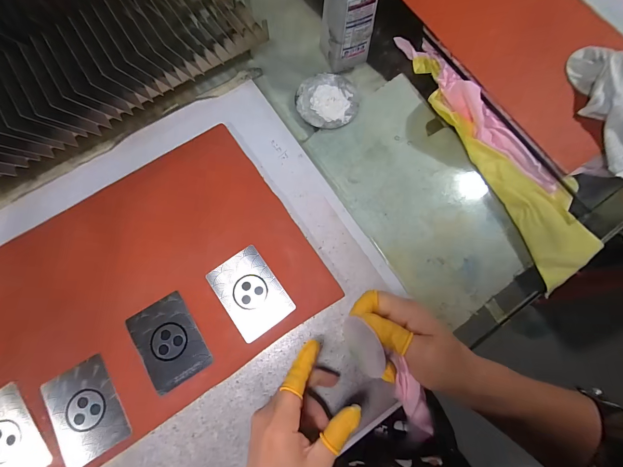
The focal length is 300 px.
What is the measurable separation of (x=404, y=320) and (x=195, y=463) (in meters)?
0.250

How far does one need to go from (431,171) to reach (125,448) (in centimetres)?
45.8

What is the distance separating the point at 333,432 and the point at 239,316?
14.5 cm

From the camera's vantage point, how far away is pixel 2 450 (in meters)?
0.289

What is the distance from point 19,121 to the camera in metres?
0.284

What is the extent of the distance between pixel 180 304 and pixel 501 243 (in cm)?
38.2

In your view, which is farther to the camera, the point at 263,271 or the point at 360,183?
the point at 360,183

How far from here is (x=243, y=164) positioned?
0.371 meters

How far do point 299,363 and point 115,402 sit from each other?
0.654ft

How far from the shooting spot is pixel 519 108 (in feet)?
1.315

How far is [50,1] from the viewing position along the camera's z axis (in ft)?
1.037

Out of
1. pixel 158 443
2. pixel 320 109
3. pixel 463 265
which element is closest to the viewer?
pixel 158 443

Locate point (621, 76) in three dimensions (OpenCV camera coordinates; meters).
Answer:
(0.358, -0.181, 0.344)

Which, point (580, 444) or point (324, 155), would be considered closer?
point (580, 444)

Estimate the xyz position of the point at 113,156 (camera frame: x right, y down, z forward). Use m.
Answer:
(-0.247, -0.097, 0.372)

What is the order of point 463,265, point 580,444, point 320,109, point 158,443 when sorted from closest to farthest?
point 580,444 → point 158,443 → point 463,265 → point 320,109

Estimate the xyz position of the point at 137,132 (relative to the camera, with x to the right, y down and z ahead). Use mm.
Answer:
(-225, -130, 383)

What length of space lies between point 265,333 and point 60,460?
0.223 m

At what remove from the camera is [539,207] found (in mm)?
360

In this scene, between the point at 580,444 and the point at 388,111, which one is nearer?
the point at 580,444

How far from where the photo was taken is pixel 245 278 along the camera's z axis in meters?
0.330

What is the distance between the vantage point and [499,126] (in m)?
0.381

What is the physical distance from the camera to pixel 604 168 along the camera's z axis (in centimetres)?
35.7
